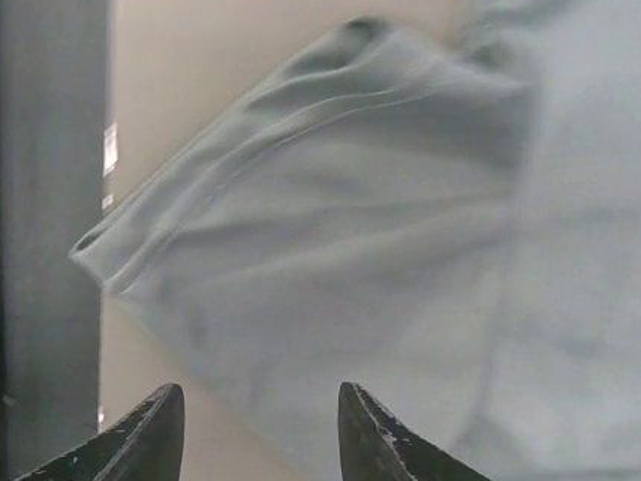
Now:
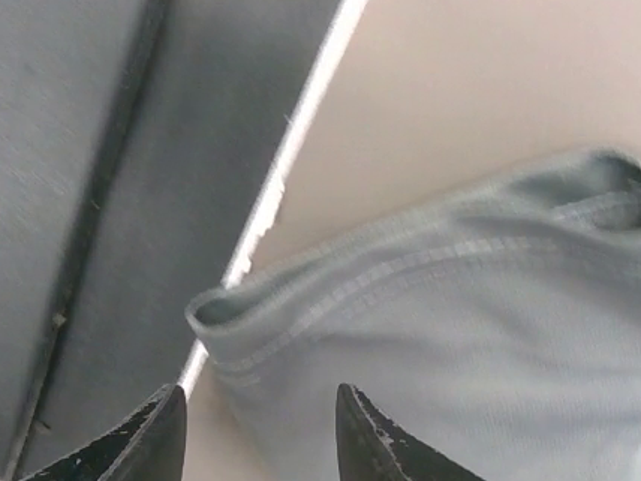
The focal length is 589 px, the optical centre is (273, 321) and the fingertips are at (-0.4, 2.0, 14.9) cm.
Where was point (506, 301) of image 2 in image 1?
[325, 166]
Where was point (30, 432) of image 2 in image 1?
[0, 405]
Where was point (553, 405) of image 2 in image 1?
[412, 247]
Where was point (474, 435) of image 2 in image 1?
[351, 296]
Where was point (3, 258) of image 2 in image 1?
out of view
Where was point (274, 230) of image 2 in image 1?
[120, 163]
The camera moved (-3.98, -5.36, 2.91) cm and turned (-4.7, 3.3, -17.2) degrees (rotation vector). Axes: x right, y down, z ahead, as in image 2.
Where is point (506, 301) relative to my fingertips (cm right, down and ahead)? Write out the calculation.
Same point in image 1: (325, 166)
Lens distortion: small
Corrected for the turn = (325, 166) rotated by (4.7, -3.3, 17.2) degrees = (344, 133)
Disparity in y = 133 - 301 = -168 px
Pixels from centre = 133 - 321 = -188 px
Depth = (focal length · move down - pixels from centre · move ahead) / disparity = (589 · (-5.36) - (-188) · 2.91) / (-168) = (-3157.04 - (-547.08)) / (-168) = -2609.96 / (-168) = 15.5 cm
Right of the camera = (x - centre x) · depth / focal length = (506 - 273) · 15.5 / 589 = 6.1 cm
Down from the camera = (y - centre y) · depth / focal length = (301 - 321) · 15.5 / 589 = -0.5 cm
From the fingertips = (right, down, depth) - fingertips = (6.1, -0.5, 15.5) - (-0.4, 2.0, 14.9) = (6.5, -2.5, 0.6) cm
Between the fingers? no
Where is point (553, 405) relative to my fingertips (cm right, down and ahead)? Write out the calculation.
Same point in image 1: (412, 247)
Lens distortion: small
Corrected for the turn = (412, 247) rotated by (4.7, -3.3, 17.2) degrees = (401, 239)
Disparity in y = 239 - 405 = -166 px
Pixels from centre = 239 - 321 = -82 px
Depth = (focal length · move down - pixels from centre · move ahead) / disparity = (589 · (-5.36) - (-82) · 2.91) / (-166) = (-3157.04 - (-238.62)) / (-166) = -2918.42 / (-166) = 17.6 cm
Right of the camera = (x - centre x) · depth / focal length = (553 - 273) · 17.6 / 589 = 8.4 cm
Down from the camera = (y - centre y) · depth / focal length = (405 - 321) · 17.6 / 589 = 2.5 cm
From the fingertips = (right, down, depth) - fingertips = (8.4, 2.5, 17.6) - (-0.4, 2.0, 14.9) = (8.8, 0.5, 2.7) cm
Between the fingers? no
